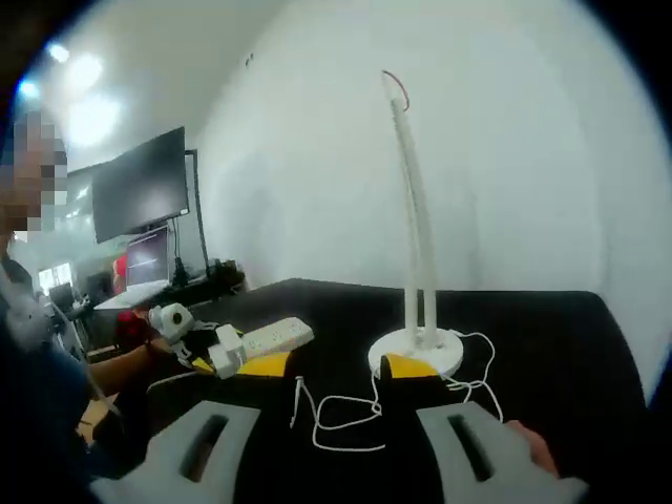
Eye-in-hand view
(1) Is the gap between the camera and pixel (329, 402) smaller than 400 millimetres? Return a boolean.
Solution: true
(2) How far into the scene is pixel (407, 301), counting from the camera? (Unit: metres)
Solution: In camera coordinates, pixel (407, 301) has a depth of 0.290 metres.
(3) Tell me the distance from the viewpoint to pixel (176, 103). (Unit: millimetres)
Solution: Pixel (176, 103) has a depth from the camera of 1385 millimetres.
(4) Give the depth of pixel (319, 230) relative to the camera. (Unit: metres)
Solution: The camera is separated from pixel (319, 230) by 0.870 metres.
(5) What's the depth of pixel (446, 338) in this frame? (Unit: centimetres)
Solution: Seen from the camera, pixel (446, 338) lies at a depth of 30.4 centimetres.
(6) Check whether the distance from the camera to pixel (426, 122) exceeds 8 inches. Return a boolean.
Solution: true
